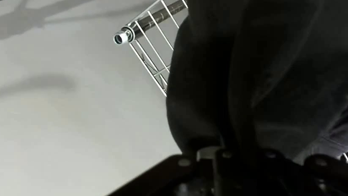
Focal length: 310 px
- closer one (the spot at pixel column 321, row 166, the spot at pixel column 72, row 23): spot at pixel column 321, row 166
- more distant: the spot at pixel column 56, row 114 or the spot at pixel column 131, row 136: spot at pixel column 131, row 136
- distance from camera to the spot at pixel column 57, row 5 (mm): 912
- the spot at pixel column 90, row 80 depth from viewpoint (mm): 850
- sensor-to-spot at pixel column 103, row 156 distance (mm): 757
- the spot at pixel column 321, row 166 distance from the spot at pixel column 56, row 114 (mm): 700
